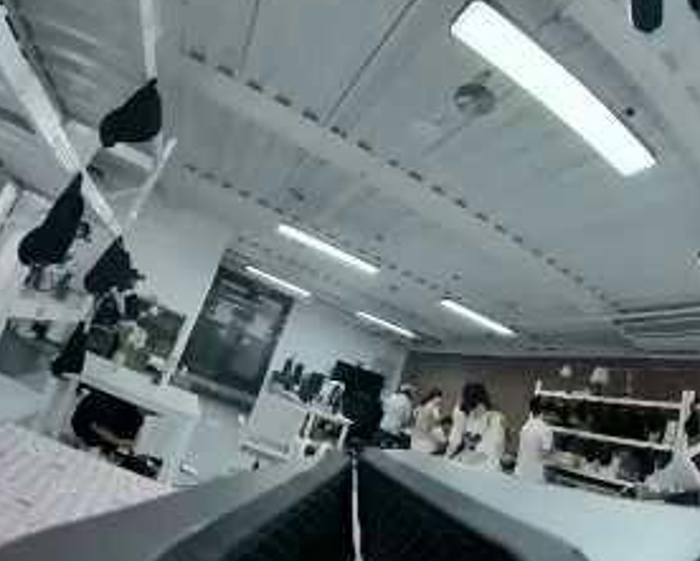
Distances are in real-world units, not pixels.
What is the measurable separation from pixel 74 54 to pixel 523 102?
2147 millimetres

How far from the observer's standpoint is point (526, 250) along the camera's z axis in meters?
3.282

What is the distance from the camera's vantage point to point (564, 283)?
11.365 ft

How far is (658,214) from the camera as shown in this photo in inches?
87.45

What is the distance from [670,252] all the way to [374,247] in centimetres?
298.4

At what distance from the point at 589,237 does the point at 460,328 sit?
7.976 ft

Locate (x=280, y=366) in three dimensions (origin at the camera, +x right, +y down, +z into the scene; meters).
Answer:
(-0.854, 1.070, 4.633)

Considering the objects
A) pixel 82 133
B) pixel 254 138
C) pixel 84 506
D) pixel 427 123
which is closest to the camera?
pixel 84 506

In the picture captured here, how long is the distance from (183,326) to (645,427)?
5.276 meters

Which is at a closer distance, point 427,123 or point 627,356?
point 427,123

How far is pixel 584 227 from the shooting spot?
270.7cm

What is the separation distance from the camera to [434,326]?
16.123 feet

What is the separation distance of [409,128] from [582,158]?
3.708 ft

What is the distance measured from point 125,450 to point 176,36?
9.396ft

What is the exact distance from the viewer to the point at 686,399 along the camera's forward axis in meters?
2.864

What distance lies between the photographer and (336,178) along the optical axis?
336.7 cm

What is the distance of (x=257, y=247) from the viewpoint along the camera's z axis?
178.94 inches

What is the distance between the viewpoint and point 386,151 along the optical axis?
2764 mm

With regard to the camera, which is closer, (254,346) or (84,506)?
(84,506)

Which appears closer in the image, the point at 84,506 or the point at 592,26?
the point at 84,506

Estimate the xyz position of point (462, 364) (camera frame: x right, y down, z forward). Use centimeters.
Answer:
(165.1, 124.1, 547.1)

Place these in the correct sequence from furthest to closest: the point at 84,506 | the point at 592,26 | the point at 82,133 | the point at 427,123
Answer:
1. the point at 427,123
2. the point at 82,133
3. the point at 592,26
4. the point at 84,506

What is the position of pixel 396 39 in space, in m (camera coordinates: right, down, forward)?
(0.253, -1.275, 1.794)
